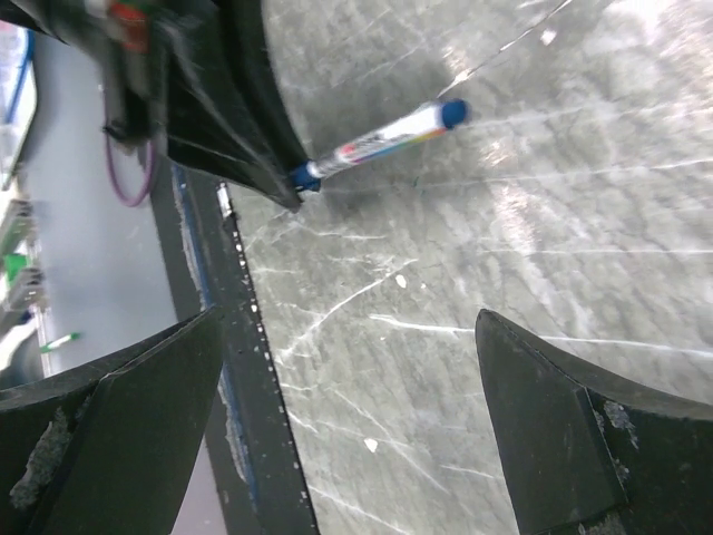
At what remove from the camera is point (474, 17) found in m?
0.223

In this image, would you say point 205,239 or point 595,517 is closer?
point 595,517

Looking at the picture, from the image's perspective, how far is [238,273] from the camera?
355mm

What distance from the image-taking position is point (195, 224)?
0.391m

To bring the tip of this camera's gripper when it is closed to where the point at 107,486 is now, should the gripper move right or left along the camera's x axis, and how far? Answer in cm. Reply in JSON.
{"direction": "left", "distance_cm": 4.5}

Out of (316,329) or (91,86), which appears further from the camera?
(91,86)

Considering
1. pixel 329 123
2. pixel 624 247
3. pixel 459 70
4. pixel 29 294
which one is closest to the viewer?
pixel 624 247

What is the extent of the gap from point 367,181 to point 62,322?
1.930 ft

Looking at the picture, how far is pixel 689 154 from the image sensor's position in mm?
169

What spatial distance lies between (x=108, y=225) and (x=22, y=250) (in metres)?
0.387

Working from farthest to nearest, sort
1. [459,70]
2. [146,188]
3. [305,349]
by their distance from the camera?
[146,188]
[305,349]
[459,70]

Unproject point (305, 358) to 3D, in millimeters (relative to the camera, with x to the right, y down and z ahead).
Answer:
(-42, 66, 310)

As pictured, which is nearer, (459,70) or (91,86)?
(459,70)

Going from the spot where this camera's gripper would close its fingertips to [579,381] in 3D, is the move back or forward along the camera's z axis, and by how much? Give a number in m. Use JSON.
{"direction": "back", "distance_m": 0.061}

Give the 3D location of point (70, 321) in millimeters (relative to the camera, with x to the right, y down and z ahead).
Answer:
(-416, 79, 611)

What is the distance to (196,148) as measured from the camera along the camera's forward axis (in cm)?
23.7

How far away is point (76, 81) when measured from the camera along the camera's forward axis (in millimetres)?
559

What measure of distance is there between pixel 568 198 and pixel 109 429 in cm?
19.1

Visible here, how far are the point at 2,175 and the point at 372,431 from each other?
0.835m

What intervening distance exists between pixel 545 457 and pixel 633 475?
1.24 inches

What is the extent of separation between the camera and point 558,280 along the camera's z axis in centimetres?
20.1

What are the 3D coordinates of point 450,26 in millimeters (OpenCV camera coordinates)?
(45, -127, 231)

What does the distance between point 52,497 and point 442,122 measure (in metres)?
0.154

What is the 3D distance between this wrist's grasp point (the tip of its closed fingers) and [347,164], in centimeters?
9.0

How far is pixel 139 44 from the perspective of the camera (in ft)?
0.555

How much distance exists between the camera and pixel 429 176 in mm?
242

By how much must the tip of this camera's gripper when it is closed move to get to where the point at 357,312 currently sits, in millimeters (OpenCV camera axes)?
(0, 12, 129)
